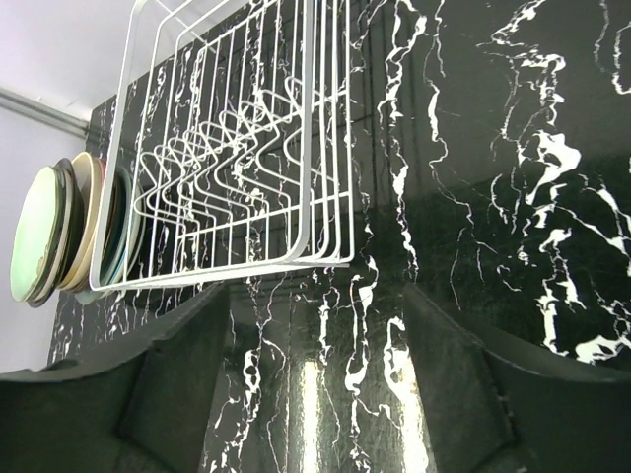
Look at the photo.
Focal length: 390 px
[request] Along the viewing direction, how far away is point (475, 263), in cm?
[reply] About 30.2 cm.
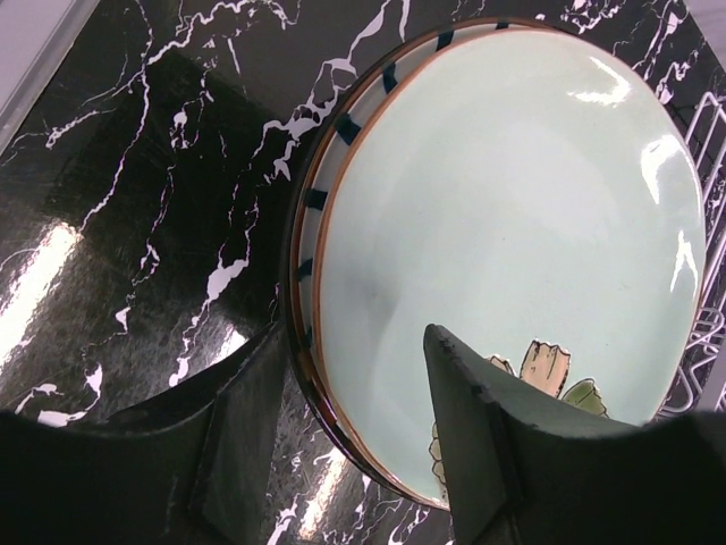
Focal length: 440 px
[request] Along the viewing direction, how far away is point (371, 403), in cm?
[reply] About 16.6 cm.
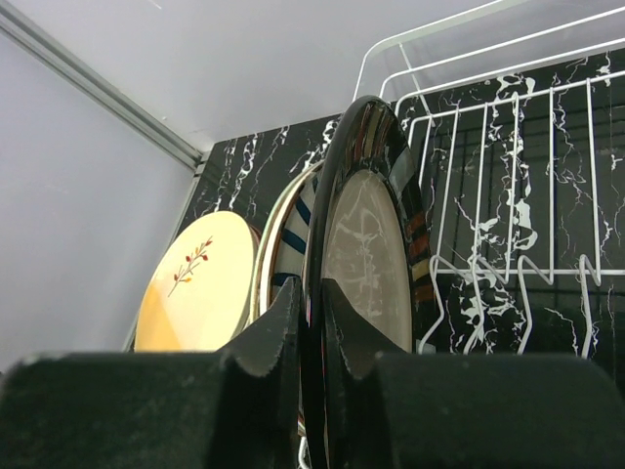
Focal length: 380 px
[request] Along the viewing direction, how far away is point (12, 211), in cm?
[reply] About 53.6 cm.
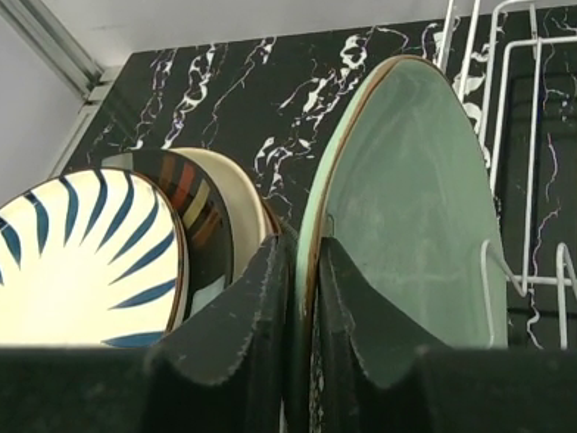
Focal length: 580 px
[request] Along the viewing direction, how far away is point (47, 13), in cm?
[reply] About 60.7 cm.
